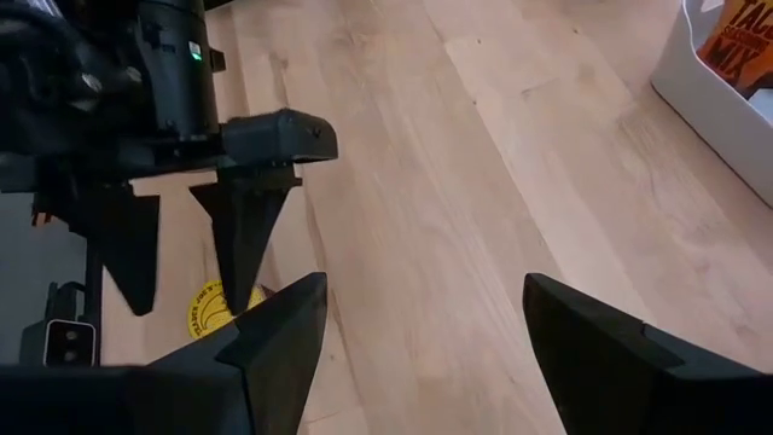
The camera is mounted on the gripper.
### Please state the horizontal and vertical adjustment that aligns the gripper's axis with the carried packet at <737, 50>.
Right: 265 millimeters, then up: 73 millimeters

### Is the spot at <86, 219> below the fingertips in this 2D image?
No

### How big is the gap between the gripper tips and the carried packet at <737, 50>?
About 363 millimeters

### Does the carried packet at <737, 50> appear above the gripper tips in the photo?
Yes

